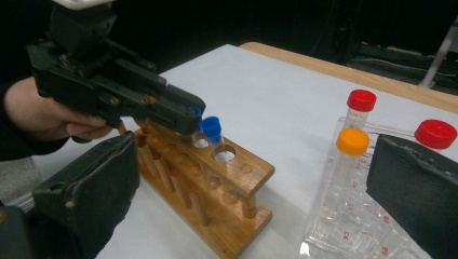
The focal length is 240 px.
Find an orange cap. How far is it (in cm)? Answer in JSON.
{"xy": [352, 142], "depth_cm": 16.7}
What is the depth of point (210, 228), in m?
0.237
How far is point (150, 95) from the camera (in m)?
0.222
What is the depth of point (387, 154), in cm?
7.9
